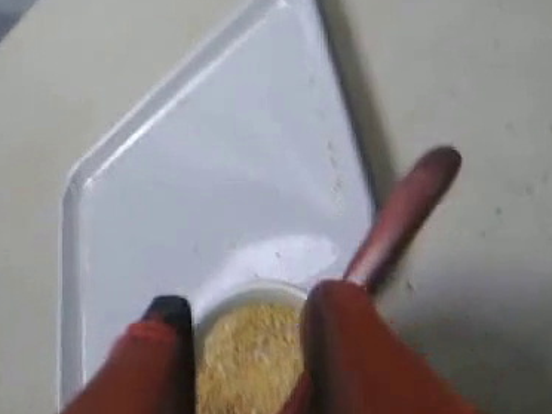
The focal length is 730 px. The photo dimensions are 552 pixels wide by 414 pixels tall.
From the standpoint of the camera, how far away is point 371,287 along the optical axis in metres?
0.225

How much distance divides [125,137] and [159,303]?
384 mm

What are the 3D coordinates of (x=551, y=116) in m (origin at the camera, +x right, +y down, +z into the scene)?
(0.098, -0.032, 0.264)

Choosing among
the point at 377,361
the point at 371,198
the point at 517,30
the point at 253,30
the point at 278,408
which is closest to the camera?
the point at 377,361

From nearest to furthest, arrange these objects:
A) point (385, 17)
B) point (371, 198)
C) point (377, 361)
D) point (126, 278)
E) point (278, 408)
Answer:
point (377, 361)
point (278, 408)
point (371, 198)
point (385, 17)
point (126, 278)

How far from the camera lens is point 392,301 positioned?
296 millimetres

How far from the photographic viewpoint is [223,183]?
0.395 metres

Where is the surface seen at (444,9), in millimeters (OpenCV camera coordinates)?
(72, -85, 313)

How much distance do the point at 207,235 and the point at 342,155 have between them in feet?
0.338

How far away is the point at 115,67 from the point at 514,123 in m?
0.340

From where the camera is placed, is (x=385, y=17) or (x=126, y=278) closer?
(x=385, y=17)

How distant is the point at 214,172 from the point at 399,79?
12.6 cm

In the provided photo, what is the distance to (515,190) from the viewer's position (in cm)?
26.7

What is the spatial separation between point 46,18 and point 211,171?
35.0 centimetres

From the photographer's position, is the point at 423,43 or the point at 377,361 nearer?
the point at 377,361

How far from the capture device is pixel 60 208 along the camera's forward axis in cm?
51.5

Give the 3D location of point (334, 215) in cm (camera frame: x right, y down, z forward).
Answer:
(2.6, 0.4, 32.6)

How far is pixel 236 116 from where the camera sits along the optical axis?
1.315ft

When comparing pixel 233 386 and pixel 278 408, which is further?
pixel 233 386

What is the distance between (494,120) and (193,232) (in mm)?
184

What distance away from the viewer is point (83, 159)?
1.660 ft

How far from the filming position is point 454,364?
26.9 centimetres

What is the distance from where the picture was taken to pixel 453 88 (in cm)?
29.8
